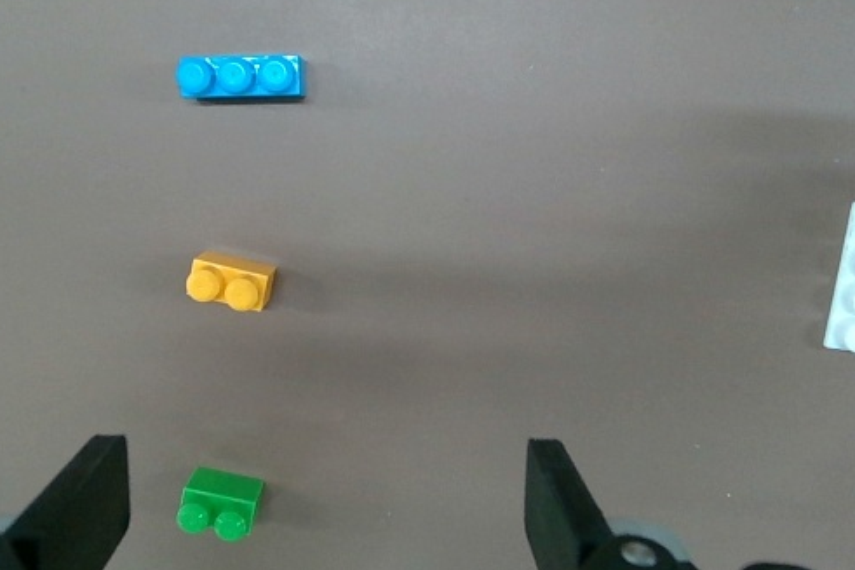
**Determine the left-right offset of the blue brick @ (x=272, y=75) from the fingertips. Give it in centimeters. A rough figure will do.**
Around 7 centimeters left.

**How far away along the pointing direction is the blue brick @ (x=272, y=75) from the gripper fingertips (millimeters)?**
366 millimeters ahead.

